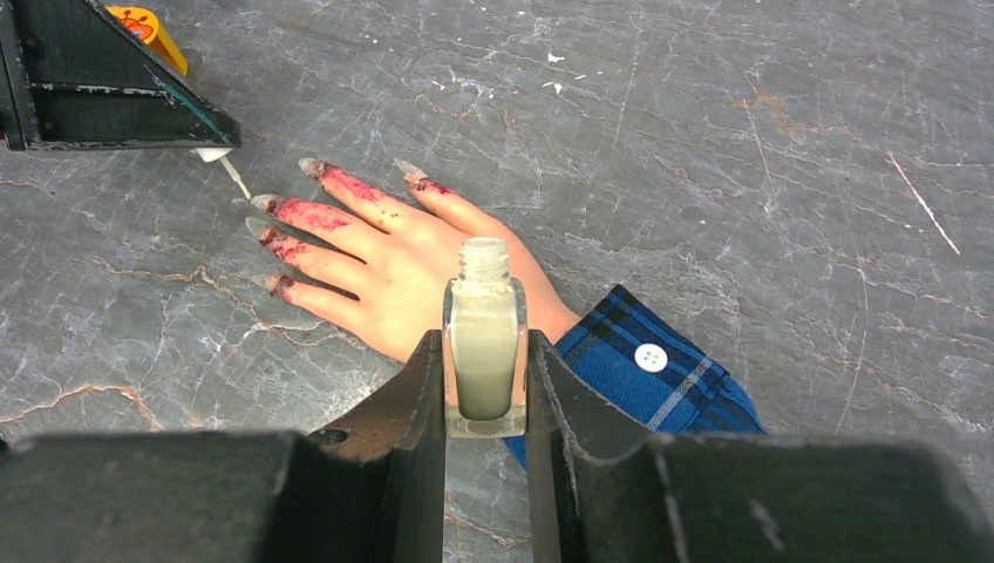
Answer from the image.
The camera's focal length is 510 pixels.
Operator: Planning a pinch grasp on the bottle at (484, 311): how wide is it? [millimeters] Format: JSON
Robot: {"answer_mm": 19}
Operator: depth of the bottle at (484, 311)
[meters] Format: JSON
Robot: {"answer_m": 0.118}
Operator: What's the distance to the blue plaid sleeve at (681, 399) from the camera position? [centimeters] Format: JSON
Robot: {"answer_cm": 18.8}
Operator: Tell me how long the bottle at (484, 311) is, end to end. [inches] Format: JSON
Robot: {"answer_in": 2.0}
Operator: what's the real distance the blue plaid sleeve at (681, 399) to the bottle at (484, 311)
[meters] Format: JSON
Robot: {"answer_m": 0.107}
